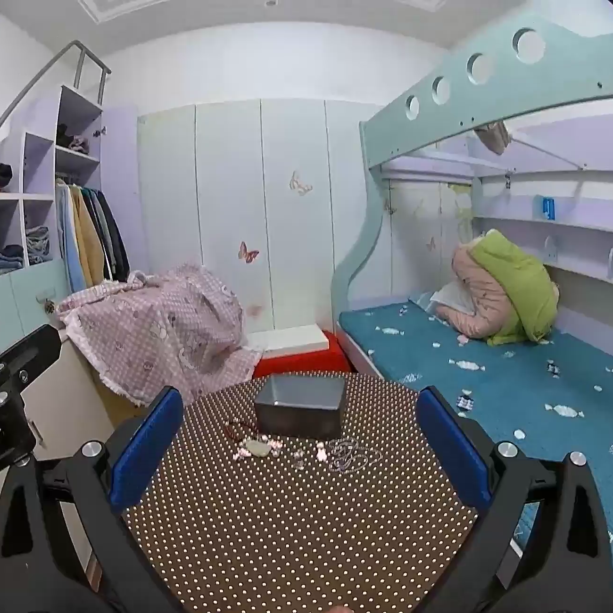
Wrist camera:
Prompt: The grey box at pixel [293, 405] wider than 9 centimetres?
Response: Yes.

Prompt: To reach where the grey box at pixel [293, 405] sits, must the brown dotted cloth at pixel [266, 535] move closer to the camera or farther from the camera?
Response: Farther.

Prompt: For moving the grey box at pixel [293, 405] to the brown dotted cloth at pixel [266, 535], state the direction in the image: up or down.
Response: Down.

